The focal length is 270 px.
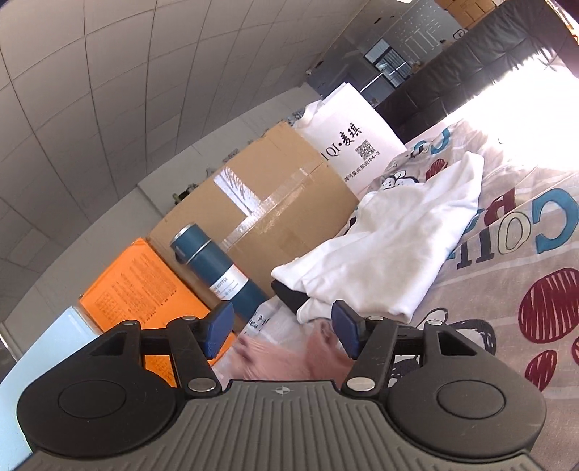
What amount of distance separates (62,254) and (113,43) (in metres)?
3.25

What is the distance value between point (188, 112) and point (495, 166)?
3.88 metres

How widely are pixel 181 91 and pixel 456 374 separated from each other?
3.50 metres

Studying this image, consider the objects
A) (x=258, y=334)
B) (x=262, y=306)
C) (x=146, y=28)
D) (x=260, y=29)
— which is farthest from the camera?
(x=260, y=29)

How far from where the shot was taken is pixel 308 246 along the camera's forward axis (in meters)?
0.58

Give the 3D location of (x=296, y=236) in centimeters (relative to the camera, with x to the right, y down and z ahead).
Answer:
(3.4, -1.0, 57.7)

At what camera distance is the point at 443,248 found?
0.20 m

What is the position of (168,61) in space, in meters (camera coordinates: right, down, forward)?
(-1.107, -1.787, 2.086)

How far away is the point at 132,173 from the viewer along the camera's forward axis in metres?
3.48

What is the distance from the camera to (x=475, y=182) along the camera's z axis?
0.22m

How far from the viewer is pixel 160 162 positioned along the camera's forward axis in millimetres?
3952

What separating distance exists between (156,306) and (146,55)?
2.40m

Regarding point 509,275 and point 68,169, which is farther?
point 68,169

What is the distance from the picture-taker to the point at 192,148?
4340 millimetres

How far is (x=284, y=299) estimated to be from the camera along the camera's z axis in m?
0.36

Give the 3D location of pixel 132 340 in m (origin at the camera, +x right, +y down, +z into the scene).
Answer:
(-0.047, 0.031, 0.073)

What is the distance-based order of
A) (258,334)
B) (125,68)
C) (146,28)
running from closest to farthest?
(258,334) → (146,28) → (125,68)

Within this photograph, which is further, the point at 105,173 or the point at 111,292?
the point at 105,173

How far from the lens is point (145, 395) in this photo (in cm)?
4.8

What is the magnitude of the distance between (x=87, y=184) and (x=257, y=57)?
2.90 m

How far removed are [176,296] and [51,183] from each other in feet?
9.01

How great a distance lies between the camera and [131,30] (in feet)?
4.51

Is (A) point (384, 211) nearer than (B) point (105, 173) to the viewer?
Yes
